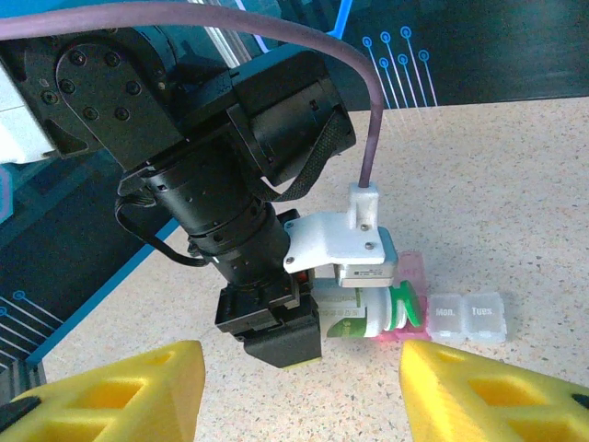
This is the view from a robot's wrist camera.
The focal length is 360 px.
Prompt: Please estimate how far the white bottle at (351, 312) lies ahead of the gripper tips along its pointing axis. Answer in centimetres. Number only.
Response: 15.5

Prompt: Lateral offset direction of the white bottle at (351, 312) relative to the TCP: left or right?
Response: right

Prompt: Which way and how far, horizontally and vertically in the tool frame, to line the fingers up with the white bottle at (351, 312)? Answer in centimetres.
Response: right by 4.1 / down by 11.4

